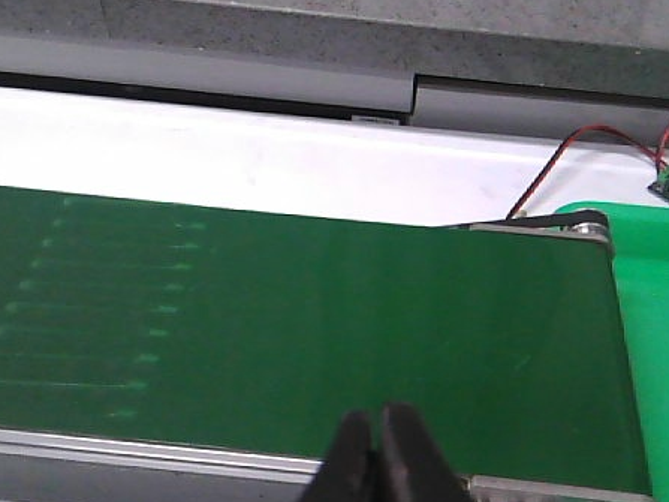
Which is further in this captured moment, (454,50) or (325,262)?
(454,50)

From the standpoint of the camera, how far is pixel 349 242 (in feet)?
1.30

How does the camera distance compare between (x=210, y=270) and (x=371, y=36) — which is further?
(x=371, y=36)

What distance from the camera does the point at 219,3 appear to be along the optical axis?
0.52 metres

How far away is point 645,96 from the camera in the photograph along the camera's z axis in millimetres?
519

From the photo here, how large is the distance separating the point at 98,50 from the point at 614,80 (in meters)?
0.38

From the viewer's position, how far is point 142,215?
408 mm

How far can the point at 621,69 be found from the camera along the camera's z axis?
0.51m

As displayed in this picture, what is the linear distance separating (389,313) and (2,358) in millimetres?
179

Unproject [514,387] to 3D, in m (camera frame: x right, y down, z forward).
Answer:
(0.082, 0.062, 0.334)

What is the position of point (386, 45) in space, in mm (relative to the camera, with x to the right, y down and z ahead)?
(37, -144, 520)

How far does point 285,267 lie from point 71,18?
283 millimetres

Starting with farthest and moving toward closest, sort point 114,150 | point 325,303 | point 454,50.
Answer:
point 114,150 → point 454,50 → point 325,303

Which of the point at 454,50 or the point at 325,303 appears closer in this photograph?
the point at 325,303

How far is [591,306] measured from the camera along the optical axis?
0.37 m

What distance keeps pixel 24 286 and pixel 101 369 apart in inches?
2.65

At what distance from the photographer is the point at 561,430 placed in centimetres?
31.7

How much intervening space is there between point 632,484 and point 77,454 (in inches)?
9.17

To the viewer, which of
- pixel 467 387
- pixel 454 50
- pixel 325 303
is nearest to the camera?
pixel 467 387

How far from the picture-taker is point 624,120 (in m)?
0.56

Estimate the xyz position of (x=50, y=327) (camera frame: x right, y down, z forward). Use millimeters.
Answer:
(-133, 36, 356)

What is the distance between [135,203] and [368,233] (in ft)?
0.43

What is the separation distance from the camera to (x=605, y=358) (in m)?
0.34
